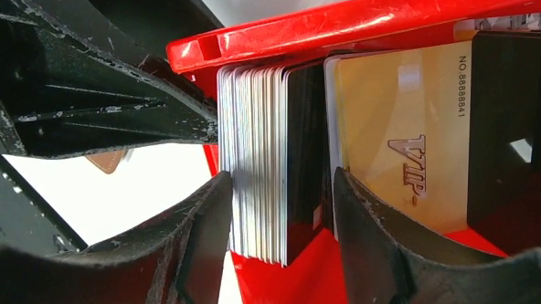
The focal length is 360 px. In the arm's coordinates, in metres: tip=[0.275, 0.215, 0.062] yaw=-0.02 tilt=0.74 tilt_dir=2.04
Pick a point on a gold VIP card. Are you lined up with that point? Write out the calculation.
Gold VIP card: at (403, 99)
Spot straight below the gripper: (283, 178)
Offset right in the image ≈ 0.044 m
Offset up in the image ≈ 0.035 m
Image right, in the arm's axes = (cos(yaw), sin(yaw)) = (cos(-0.02), sin(-0.02)) = (1.000, -0.020)
Image up, in the arm's axes = (-sin(yaw), cos(yaw)) = (0.020, 1.000)
Move = offset right · image right + offset up · image up = 0.044 · (1.000, -0.020) + 0.035 · (0.020, 1.000) = (0.045, 0.034) m
New position = tip + move = (0.275, 0.215) + (0.045, 0.034) = (0.320, 0.249) m
Length of the move = √(0.045² + 0.034²) = 0.056 m
Lined up (within 0.02 m)? 0.056 ≥ 0.02, so no
